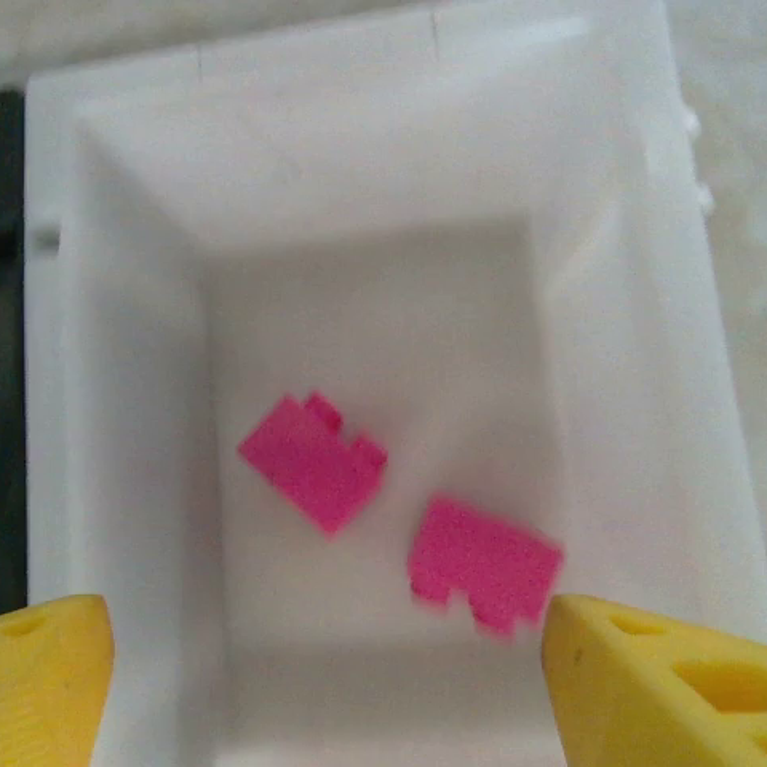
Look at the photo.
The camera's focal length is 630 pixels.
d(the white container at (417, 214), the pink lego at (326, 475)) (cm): 8
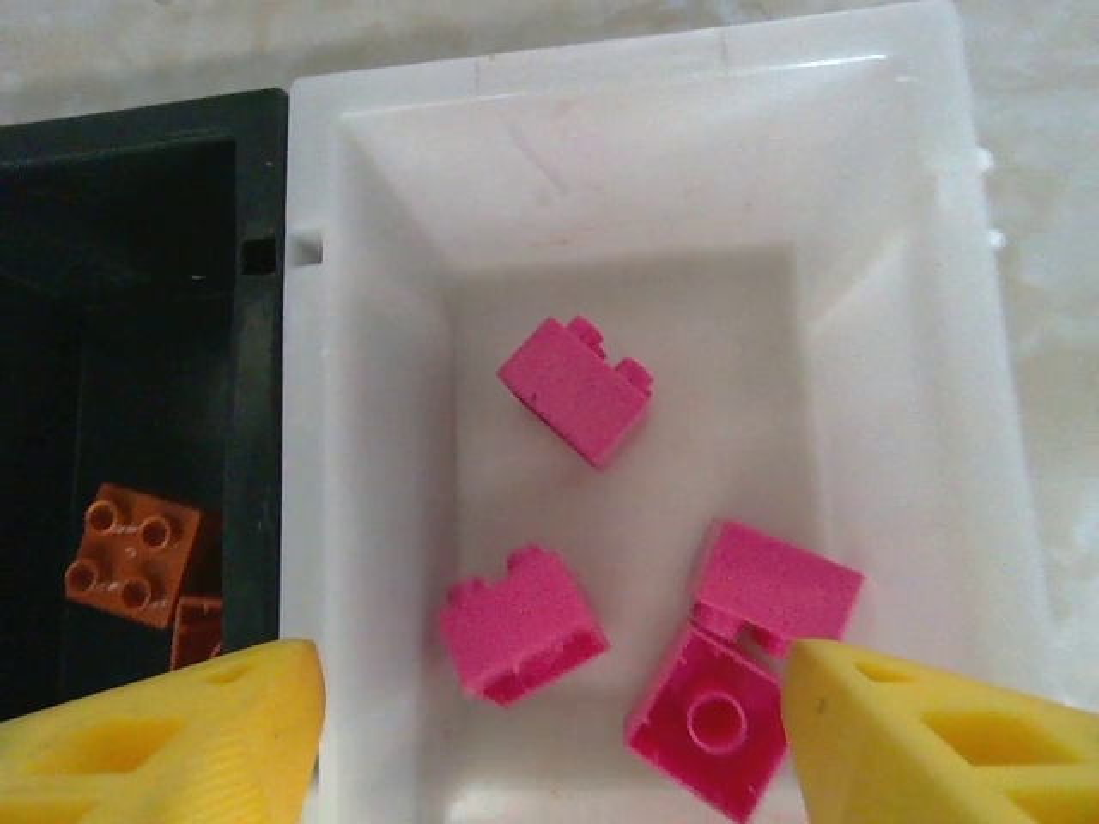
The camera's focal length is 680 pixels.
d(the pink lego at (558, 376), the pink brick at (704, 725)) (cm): 9
